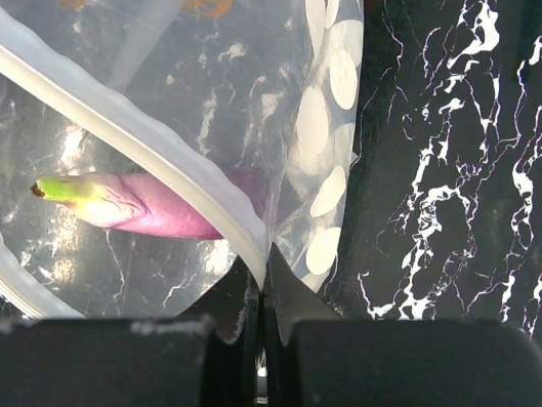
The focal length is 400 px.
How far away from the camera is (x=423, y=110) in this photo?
34.0cm

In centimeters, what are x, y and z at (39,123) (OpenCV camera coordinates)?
(-17.9, -6.2, 30.4)

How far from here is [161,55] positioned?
302 mm

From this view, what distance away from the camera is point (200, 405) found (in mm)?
37

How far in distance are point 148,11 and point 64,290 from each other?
0.241 m

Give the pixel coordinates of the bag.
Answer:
(333,81)

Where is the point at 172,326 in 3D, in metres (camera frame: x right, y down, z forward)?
(-0.008, 0.010, 0.034)

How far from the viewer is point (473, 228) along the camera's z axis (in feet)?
1.234

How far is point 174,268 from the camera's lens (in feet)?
1.155

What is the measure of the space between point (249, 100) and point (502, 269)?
11.50 inches

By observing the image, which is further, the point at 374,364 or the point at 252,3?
the point at 252,3

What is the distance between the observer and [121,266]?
1.134 feet

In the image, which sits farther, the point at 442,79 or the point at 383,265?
the point at 383,265

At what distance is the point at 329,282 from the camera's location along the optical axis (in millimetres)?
374

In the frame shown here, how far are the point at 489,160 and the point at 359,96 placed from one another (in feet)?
0.445

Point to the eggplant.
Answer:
[143,208]

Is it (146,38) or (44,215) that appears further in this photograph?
(44,215)

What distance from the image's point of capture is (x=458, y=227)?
1.227 feet

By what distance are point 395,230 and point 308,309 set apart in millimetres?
301

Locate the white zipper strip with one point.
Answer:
(88,100)
